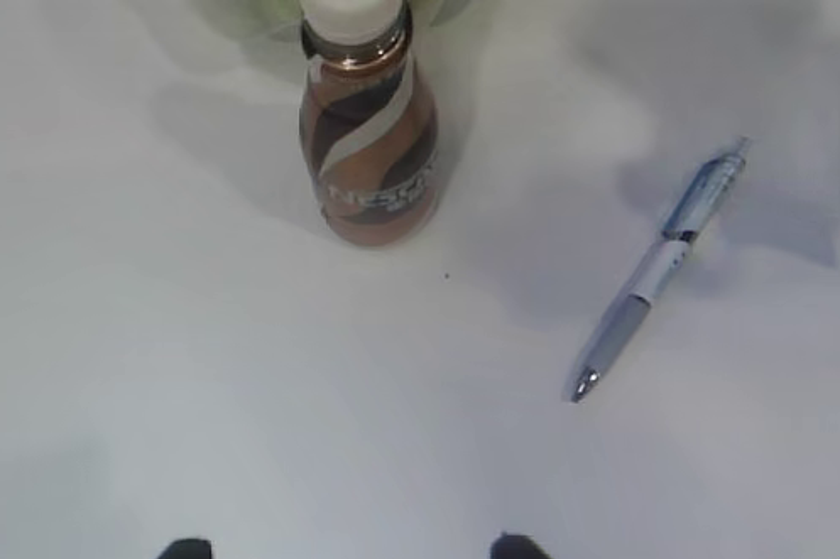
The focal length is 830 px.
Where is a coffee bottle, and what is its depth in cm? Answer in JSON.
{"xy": [370, 144], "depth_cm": 31.2}
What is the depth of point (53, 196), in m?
0.43
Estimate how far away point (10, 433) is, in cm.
40.3
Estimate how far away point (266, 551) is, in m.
0.38
